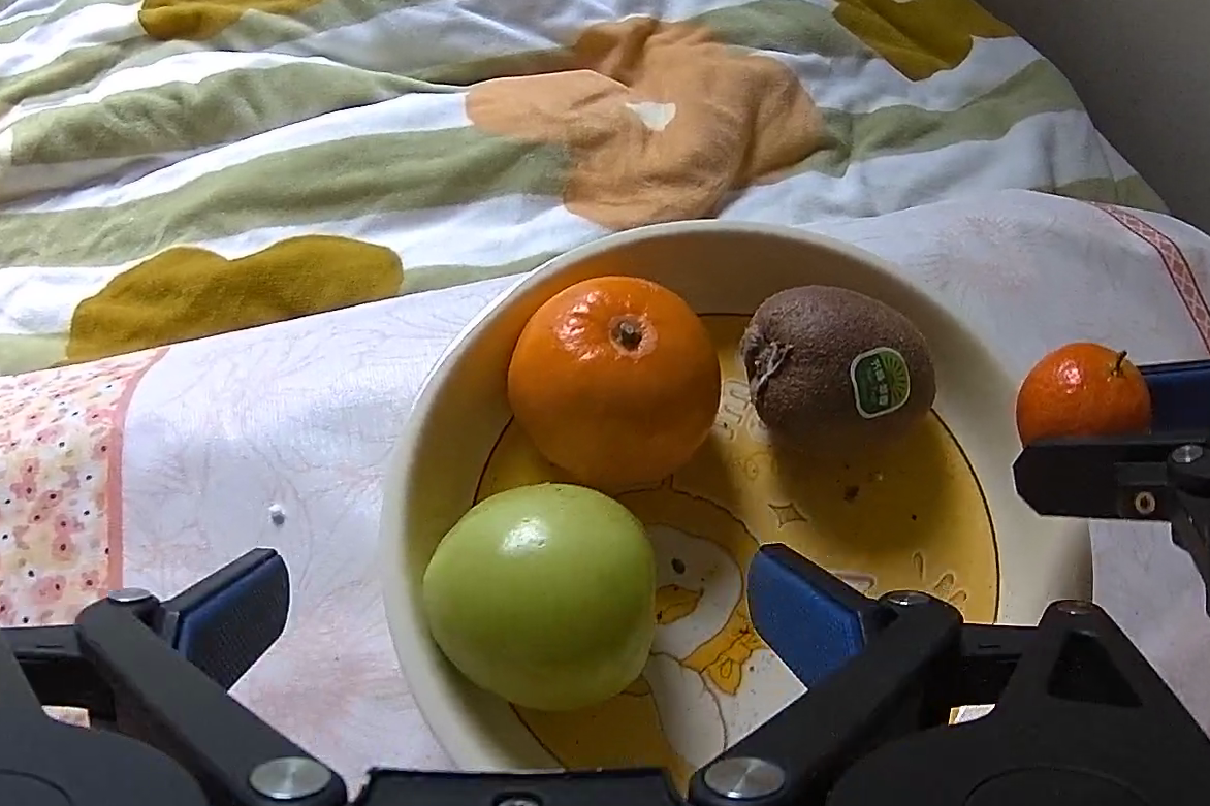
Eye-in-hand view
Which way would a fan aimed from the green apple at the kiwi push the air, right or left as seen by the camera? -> Right.
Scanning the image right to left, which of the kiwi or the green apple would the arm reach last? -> The green apple.
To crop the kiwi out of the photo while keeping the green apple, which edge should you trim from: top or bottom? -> Top.
